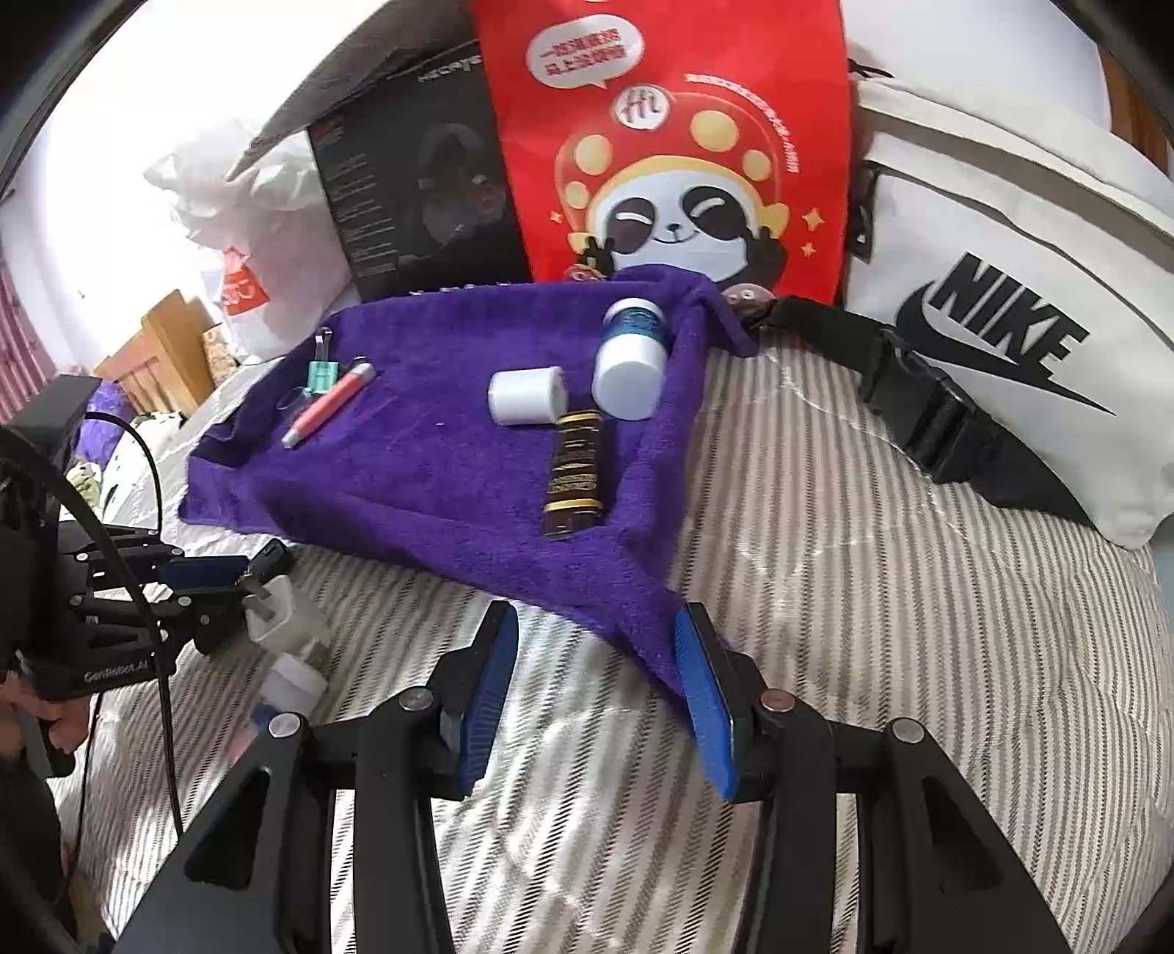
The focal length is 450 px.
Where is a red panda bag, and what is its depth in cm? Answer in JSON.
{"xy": [662, 130], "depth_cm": 20.4}
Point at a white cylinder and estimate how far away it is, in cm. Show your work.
Pixel: (532, 395)
Endpoints: (488, 400), (565, 394)
Size in the image = √((565 − 488)² + (400 − 394)²) = 77 px
Actual size ≈ 3.9 cm
Distance = focal length × actual size ÷ size in the image = 450 × 3.9 ÷ 77 = 22.8 cm
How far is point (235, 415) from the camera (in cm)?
26.4
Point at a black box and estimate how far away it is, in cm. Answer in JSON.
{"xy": [409, 157], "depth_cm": 26.4}
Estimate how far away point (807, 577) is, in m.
0.16
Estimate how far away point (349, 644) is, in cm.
16.2
